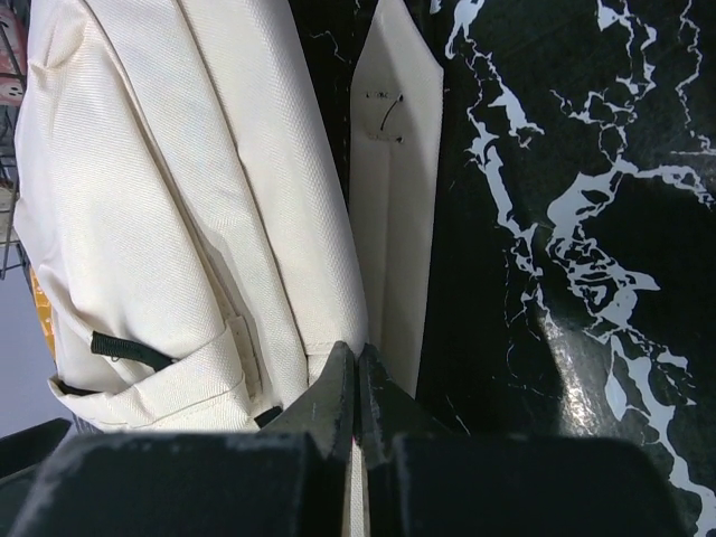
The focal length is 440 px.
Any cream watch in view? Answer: no
Is there a loose flat strap in this image? Answer: yes
